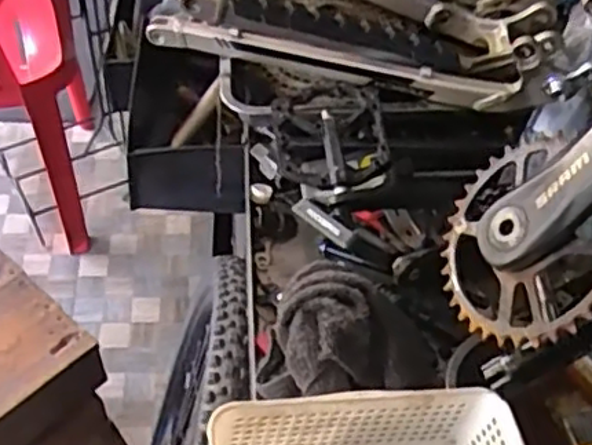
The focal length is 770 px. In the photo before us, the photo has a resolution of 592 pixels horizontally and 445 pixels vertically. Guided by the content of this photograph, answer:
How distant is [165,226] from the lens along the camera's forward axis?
192.5 cm

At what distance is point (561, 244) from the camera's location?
46.9cm

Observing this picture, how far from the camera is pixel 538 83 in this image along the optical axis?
0.783 metres

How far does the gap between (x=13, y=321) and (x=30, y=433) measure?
0.184 metres

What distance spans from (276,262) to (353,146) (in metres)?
0.157

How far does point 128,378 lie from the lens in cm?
164.4

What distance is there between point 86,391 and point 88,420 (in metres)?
0.091

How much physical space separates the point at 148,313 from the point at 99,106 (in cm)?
59.4

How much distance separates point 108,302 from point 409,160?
1.089m

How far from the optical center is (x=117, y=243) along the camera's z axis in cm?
187.8

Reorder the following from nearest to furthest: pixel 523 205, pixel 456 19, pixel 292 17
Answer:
pixel 523 205
pixel 292 17
pixel 456 19

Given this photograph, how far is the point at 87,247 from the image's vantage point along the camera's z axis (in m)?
1.858

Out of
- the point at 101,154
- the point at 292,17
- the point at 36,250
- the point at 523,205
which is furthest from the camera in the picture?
the point at 101,154

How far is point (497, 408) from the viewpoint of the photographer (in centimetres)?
62.4

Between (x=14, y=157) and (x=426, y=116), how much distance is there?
138.4 cm

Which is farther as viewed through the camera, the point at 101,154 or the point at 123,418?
the point at 101,154

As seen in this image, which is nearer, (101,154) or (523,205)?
(523,205)

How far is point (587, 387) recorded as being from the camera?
0.711 meters

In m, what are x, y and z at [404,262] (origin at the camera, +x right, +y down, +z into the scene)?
(0.100, 0.038, 0.721)

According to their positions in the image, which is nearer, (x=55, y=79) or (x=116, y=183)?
(x=55, y=79)

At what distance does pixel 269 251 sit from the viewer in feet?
2.661

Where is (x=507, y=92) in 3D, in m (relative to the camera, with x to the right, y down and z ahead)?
(0.212, -0.129, 0.799)

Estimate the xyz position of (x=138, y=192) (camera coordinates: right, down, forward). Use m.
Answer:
(-0.232, -0.043, 1.130)
